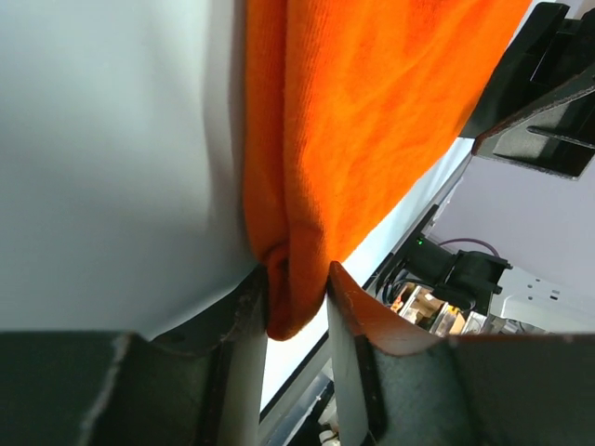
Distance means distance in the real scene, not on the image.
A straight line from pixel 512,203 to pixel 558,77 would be 0.574m long.
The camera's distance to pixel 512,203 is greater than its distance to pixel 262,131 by 0.674m.
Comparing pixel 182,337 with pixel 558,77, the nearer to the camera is pixel 182,337.
